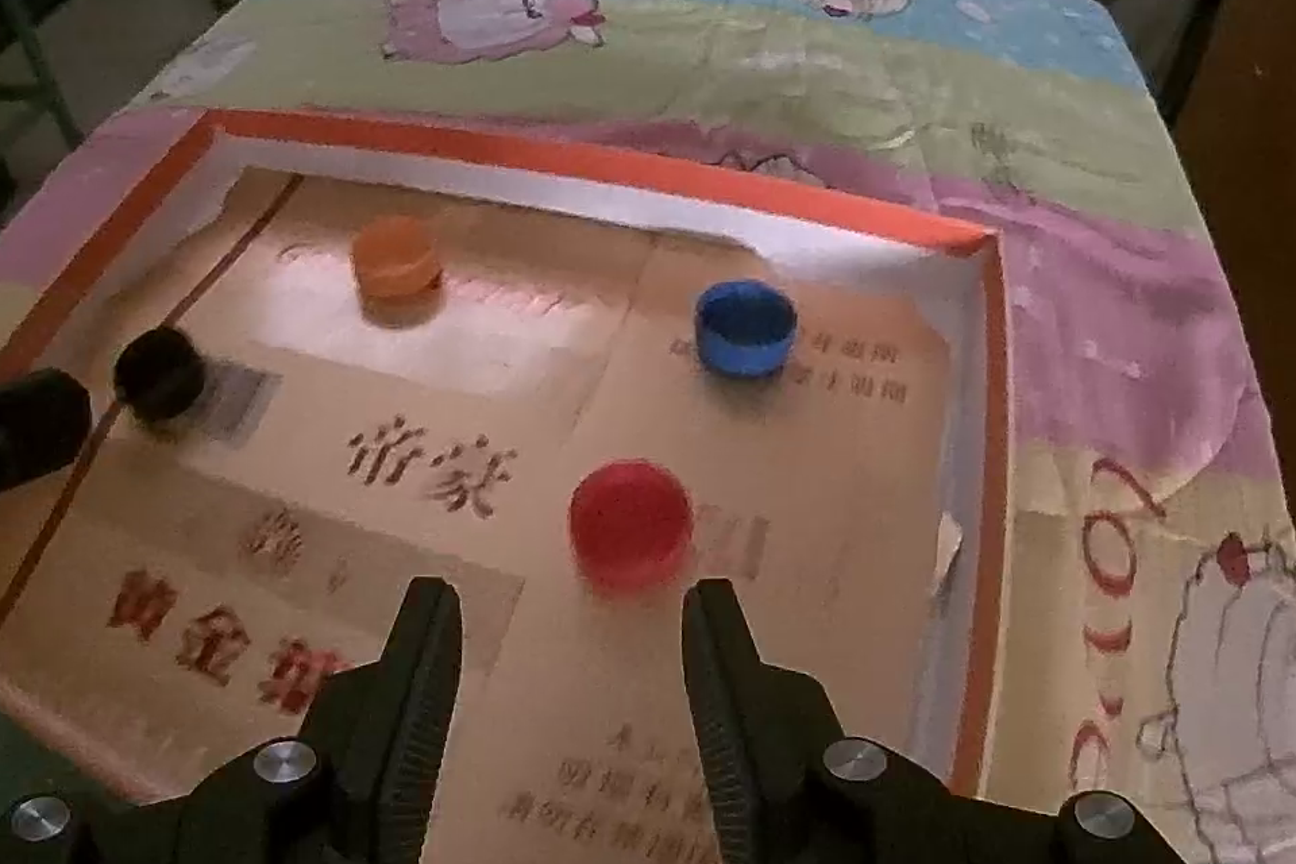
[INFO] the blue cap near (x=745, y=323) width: 3.0 cm
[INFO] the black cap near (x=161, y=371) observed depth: 23.8 cm
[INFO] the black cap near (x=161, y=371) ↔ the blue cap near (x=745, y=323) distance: 18.0 cm
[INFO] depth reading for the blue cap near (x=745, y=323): 24.2 cm
